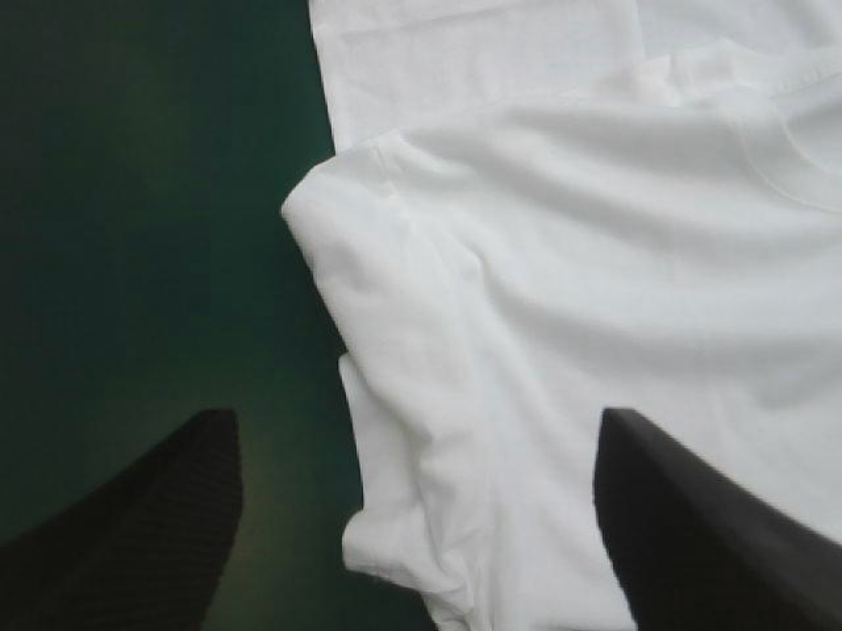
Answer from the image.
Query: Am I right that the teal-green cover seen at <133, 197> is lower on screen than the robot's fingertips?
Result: No
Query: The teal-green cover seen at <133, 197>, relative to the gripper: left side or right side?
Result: Left
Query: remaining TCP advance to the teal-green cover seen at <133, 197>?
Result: 23.9 centimeters
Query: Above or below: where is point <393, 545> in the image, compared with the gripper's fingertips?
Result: Below
